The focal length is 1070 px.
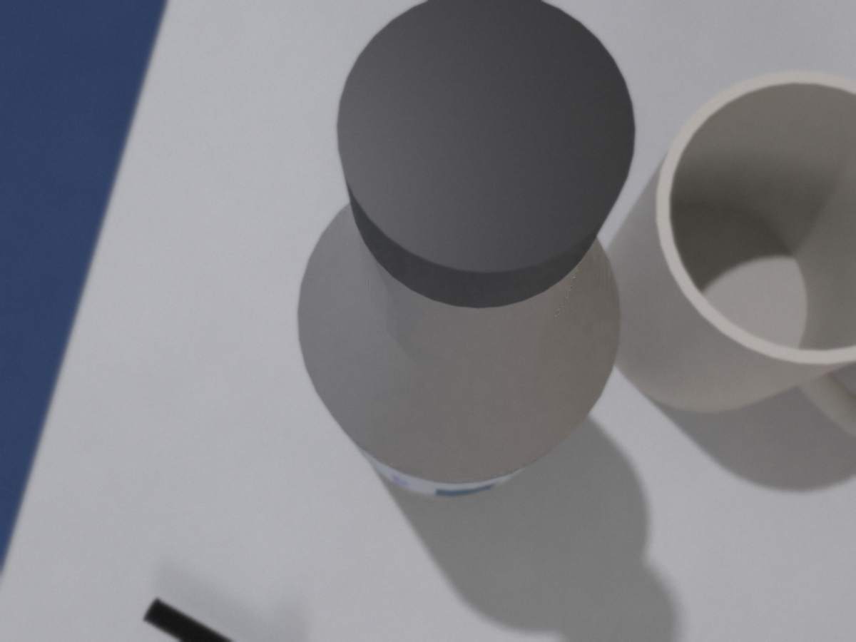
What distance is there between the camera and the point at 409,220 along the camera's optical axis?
10.6 cm

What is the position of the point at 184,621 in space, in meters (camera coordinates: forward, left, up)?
(0.310, 0.070, -0.087)

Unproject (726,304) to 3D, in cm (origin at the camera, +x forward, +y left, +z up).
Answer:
(33.6, -9.4, 0.5)

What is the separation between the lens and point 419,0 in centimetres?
36.1

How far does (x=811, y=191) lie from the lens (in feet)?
0.997

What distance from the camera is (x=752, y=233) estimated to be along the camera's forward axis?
34.1 centimetres

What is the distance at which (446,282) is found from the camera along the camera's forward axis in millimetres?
111

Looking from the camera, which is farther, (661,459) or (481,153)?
(661,459)

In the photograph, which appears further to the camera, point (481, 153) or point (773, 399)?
point (773, 399)

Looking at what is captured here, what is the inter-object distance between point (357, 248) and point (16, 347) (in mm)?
927

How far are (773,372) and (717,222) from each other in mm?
99

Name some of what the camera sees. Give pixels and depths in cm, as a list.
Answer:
- bottle [469, 243]: 10.5 cm

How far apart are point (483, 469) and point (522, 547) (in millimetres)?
143

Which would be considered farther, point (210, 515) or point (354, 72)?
point (210, 515)

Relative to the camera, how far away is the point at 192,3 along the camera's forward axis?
1.182 feet

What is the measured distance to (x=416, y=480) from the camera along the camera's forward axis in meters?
0.226

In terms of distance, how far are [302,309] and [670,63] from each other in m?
0.209

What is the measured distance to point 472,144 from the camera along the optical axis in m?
0.107
